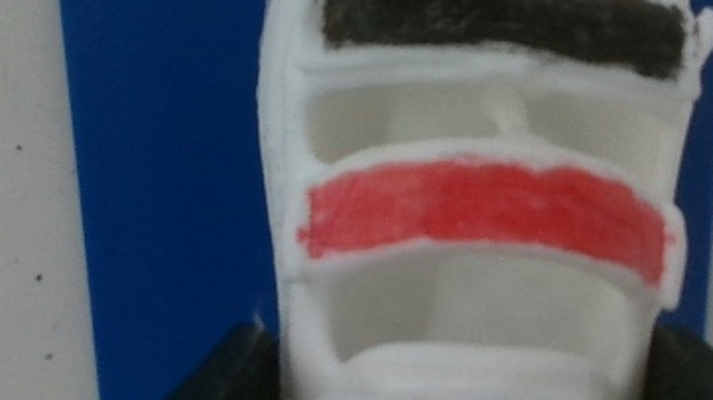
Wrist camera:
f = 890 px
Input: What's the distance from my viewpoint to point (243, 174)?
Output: Its depth is about 14.1 centimeters.
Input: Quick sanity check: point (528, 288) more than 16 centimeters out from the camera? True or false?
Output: false
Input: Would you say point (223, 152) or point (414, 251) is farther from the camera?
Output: Point (223, 152) lies farther out.
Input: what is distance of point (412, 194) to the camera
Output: It's 9.3 centimeters away.
